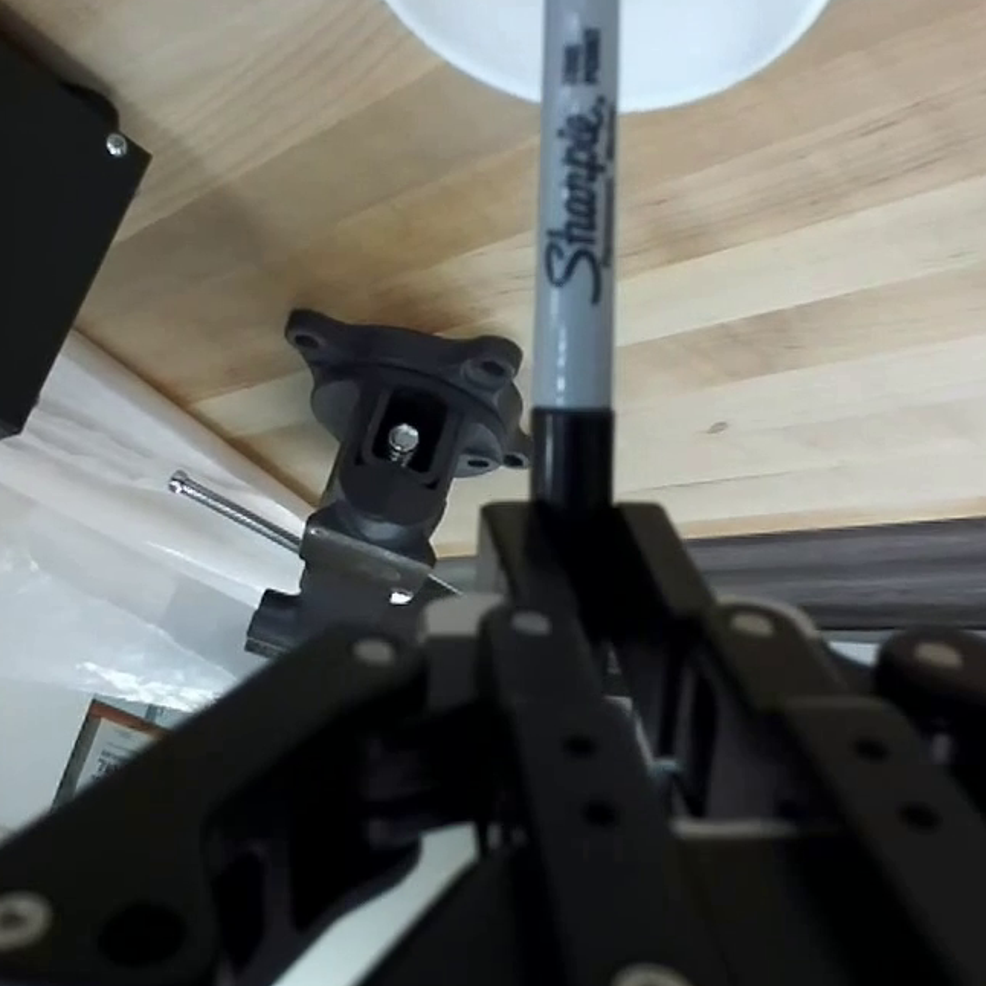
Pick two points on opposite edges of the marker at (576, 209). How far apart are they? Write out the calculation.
Real size: about 1.1 cm
Edges: (539, 208), (614, 210)
Apparent size = sqrt((614 - 539)^2 + (210 - 208)^2) = 75 px
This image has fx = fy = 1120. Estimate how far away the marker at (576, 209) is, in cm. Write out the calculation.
Depth = focal length * real size / apparent size = 1120 * 1.1 / 75 = 16.4 cm
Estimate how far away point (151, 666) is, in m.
0.914
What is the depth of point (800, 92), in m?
0.353
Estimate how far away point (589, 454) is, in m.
0.159
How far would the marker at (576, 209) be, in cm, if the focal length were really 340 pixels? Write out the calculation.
Depth = focal length * real size / apparent size = 340 * 1.1 / 75 = 5.0 cm
